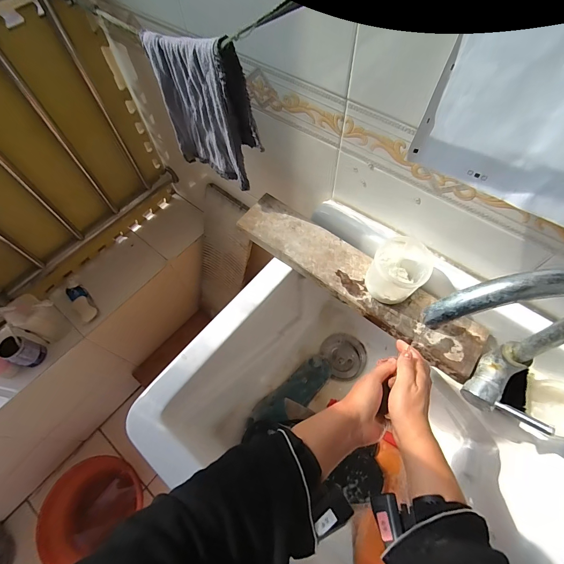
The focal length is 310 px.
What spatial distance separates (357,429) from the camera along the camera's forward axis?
0.376m

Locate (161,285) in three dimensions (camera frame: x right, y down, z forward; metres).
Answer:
(-0.413, 0.012, 1.064)

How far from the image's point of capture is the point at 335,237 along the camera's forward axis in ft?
1.936

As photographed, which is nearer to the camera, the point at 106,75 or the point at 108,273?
the point at 106,75

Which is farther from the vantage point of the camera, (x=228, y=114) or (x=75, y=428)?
(x=75, y=428)

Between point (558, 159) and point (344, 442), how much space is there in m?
0.361

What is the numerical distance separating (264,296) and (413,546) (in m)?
0.387

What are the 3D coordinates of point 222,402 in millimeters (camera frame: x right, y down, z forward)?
(-117, 236, 610)

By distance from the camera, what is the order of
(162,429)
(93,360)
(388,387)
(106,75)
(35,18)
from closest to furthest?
(388,387) → (162,429) → (35,18) → (106,75) → (93,360)

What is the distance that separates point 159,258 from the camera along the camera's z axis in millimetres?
1033

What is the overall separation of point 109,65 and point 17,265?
57.2cm

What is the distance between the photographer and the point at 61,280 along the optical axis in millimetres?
987

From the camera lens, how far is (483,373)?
0.470 metres

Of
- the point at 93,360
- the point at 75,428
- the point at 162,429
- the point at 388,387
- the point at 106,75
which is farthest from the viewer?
the point at 75,428

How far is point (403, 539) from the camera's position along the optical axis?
1.019 feet

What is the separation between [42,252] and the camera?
883 millimetres

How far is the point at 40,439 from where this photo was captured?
3.256ft

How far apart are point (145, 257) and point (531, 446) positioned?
3.452ft

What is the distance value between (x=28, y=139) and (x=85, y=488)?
43.02 inches

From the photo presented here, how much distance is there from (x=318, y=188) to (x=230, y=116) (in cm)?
22.0

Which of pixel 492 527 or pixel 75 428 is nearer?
pixel 492 527

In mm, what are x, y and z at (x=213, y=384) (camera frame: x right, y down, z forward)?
(-124, 184, 562)

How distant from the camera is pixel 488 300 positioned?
257mm
